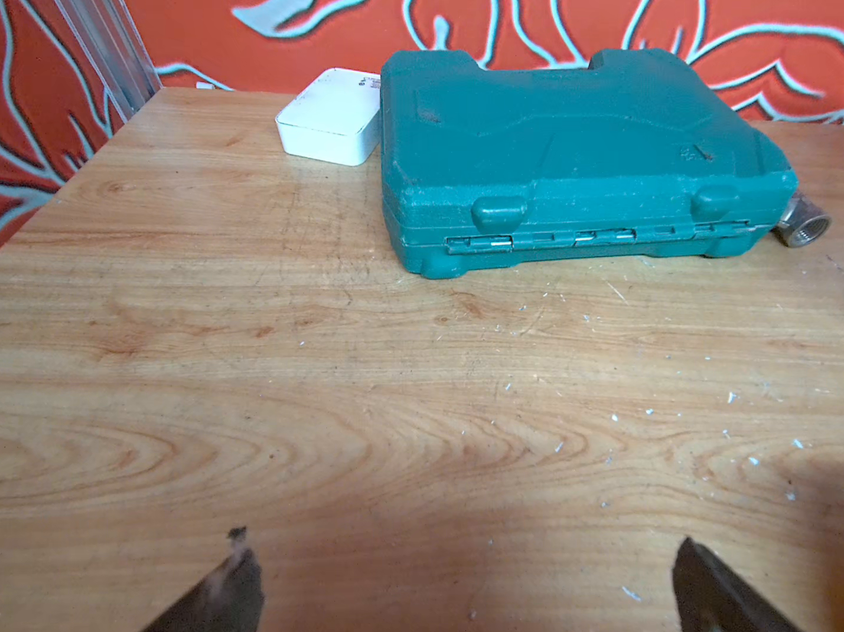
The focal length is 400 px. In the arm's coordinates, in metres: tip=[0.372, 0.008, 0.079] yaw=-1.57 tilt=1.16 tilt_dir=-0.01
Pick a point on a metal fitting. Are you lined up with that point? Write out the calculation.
Metal fitting: pixel (801, 224)
Where the gripper would land if lowered straight down: (449, 609)
Error right in the image ≈ 0.227 m
Error up in the image ≈ 0.199 m
Image right, in the arm's axes = (cos(yaw), sin(yaw)) = (cos(-1.57), sin(-1.57)) = (0.001, -1.000)
Image up, in the arm's axes = (-sin(yaw), cos(yaw)) = (1.000, 0.001)
Move = error right * image right + error up * image up = 0.227 * (0.001, -1.000) + 0.199 * (1.000, 0.001) = (0.199, -0.227) m
New position = tip + move = (0.372, 0.008) + (0.199, -0.227) = (0.571, -0.219) m
Length of the move = sqrt(0.199^2 + (-0.227)^2) = 0.302 m
Lined up (within 0.02 m)? 0.302 >= 0.02, so no
